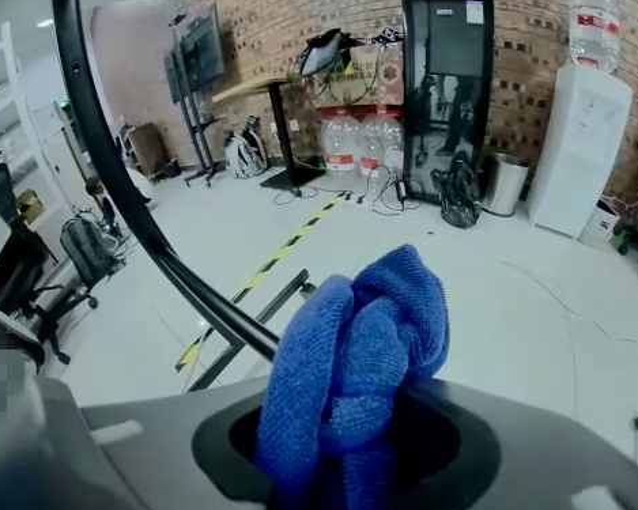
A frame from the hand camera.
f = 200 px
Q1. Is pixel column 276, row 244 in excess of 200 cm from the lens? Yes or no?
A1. no

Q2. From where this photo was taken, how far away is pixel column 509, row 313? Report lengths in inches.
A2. 17.9 in

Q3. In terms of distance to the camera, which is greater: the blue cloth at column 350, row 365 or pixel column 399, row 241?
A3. pixel column 399, row 241

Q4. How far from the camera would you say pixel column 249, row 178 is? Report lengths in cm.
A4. 185.4 cm

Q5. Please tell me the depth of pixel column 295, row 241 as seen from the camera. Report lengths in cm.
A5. 92.5 cm

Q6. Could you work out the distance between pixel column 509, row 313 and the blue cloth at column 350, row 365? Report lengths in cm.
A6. 69.2 cm

